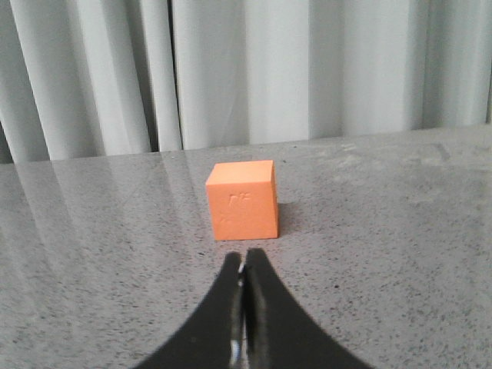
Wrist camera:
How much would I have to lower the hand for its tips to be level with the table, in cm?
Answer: 11.1
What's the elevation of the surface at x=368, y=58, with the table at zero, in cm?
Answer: 12.5
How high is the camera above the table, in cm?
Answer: 18.1
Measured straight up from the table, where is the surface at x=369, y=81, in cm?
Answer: 8.7
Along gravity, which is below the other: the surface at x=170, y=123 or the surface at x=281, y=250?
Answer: surface at x=281, y=250
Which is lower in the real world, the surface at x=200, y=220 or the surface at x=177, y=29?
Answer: surface at x=200, y=220
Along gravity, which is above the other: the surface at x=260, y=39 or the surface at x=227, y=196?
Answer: surface at x=260, y=39
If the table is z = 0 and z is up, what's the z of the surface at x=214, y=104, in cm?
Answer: 7.6
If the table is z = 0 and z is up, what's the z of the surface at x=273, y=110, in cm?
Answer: 5.6
